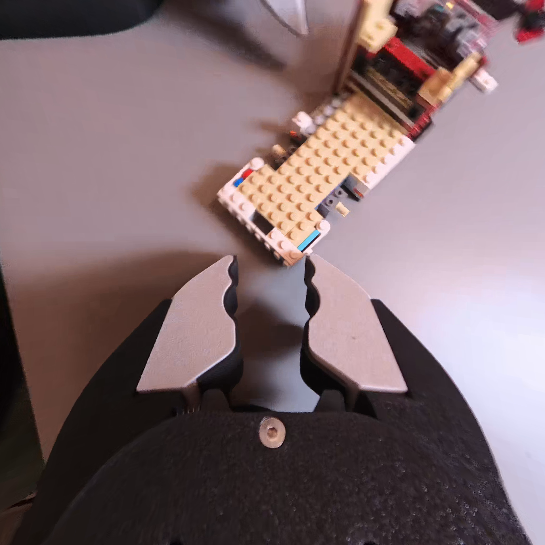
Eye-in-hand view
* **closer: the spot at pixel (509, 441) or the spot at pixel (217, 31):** The spot at pixel (509, 441).
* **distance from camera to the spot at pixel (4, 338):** 0.16 meters.
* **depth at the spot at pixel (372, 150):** 0.14 meters.
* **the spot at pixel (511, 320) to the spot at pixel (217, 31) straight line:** 0.29 meters.
